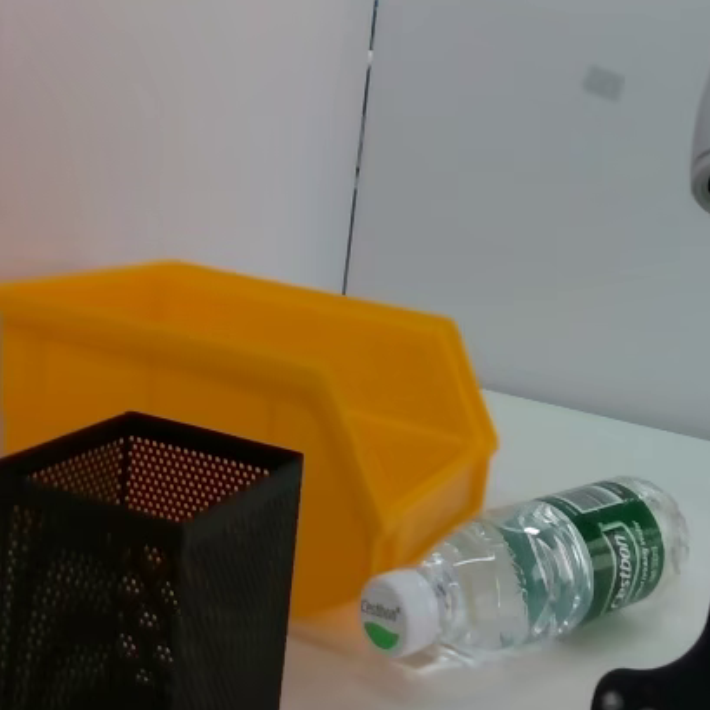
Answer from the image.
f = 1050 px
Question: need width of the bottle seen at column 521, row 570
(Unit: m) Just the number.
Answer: 0.058

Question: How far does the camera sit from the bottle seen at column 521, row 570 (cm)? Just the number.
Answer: 44.0

